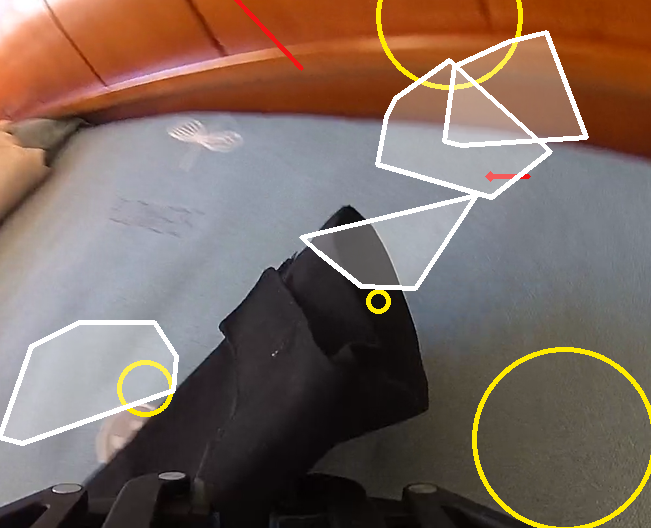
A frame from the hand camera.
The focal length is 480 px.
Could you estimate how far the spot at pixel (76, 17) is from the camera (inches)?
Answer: around 19.5 inches
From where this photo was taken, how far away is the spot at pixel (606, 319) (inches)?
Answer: around 7.5 inches
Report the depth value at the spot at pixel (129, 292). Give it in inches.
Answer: around 12.9 inches
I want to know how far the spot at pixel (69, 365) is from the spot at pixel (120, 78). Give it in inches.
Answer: around 15.9 inches
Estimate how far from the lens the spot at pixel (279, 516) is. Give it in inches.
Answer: around 3.4 inches
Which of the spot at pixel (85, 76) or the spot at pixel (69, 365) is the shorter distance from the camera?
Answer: the spot at pixel (69, 365)
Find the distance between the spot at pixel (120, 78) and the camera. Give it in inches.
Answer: around 21.5 inches
